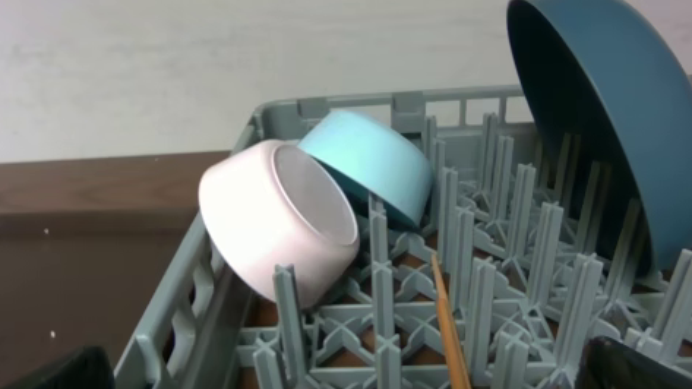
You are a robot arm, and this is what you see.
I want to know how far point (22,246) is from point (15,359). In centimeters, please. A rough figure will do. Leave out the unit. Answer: 17
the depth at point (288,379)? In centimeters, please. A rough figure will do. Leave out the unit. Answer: 29
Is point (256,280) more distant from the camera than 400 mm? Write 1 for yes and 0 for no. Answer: 0
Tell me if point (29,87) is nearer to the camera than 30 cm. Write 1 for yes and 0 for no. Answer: 0
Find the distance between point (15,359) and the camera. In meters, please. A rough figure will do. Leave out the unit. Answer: 0.32
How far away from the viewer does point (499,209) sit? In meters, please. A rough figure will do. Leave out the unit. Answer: 0.42
